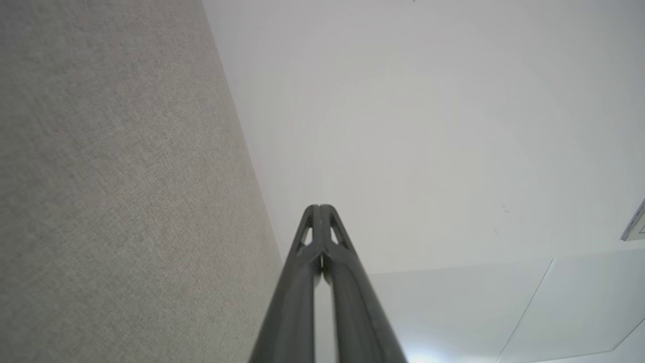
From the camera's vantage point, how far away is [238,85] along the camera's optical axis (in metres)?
0.537

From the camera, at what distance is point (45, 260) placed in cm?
12.1

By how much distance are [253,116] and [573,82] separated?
0.637 m

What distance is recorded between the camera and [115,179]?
164mm

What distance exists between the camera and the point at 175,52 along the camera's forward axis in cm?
24.4

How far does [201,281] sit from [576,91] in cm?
68.2

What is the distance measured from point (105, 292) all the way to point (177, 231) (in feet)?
0.230

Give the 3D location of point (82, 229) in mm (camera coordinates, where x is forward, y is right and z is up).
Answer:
(141, -140, -34)

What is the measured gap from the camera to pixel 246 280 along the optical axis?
33.5 centimetres

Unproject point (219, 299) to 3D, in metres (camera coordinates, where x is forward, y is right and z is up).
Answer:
(0.267, -0.111, -0.139)

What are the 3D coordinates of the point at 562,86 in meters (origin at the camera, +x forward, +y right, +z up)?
(0.445, 0.448, 0.159)

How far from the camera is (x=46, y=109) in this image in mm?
128

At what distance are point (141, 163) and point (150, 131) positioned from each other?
0.029 m

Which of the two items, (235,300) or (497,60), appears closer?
(235,300)

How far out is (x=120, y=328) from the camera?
157mm

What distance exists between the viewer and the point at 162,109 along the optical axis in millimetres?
216

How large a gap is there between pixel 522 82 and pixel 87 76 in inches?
24.23

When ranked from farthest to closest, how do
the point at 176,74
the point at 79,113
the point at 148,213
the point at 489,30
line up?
the point at 489,30
the point at 176,74
the point at 148,213
the point at 79,113

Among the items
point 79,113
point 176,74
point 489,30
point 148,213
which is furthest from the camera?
point 489,30

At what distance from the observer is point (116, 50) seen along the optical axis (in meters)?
0.175

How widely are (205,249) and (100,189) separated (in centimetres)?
12.1

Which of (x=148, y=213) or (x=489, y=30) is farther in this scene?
(x=489, y=30)

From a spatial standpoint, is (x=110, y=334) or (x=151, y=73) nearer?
(x=110, y=334)
